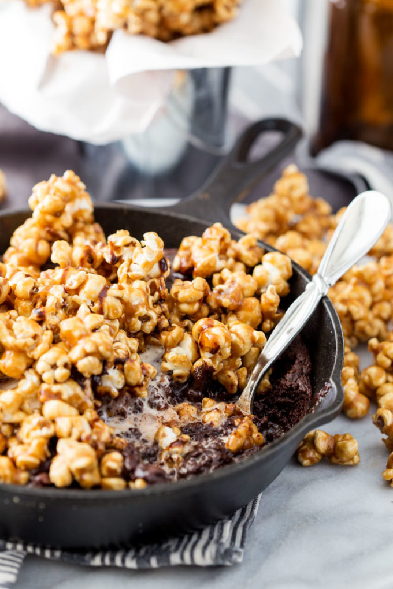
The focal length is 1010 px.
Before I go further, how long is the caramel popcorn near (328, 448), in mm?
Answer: approximately 36mm
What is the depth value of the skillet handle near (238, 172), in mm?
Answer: approximately 724mm
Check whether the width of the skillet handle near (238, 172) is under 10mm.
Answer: nope
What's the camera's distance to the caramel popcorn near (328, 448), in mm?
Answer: approximately 605mm
